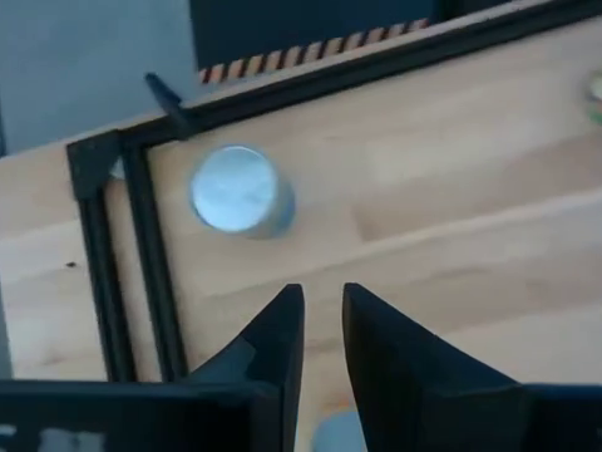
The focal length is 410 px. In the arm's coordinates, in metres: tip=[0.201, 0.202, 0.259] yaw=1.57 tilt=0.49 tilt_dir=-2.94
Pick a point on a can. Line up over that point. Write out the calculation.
Can: pixel (241, 190)
Spot straight below the gripper: (325, 289)
Offset right in the picture ≈ -0.061 m
Offset up in the picture ≈ 0.073 m
Picture right, in the arm's axes = (cos(yaw), sin(yaw)) = (cos(1.57), sin(1.57)) = (0.001, 1.000)
Picture up, in the arm's axes = (-sin(yaw), cos(yaw)) = (-1.000, 0.001)
Move = offset right × picture right + offset up × picture up = -0.061 × (0.001, 1.000) + 0.073 × (-1.000, 0.001) = (-0.073, -0.061) m
New position = tip + move = (0.201, 0.202) + (-0.073, -0.061) = (0.128, 0.141) m
Distance to move = √((-0.073)² + (-0.061)²) = 0.095 m
Already lined up (within 0.02 m)? 0.095 ≥ 0.02, so no
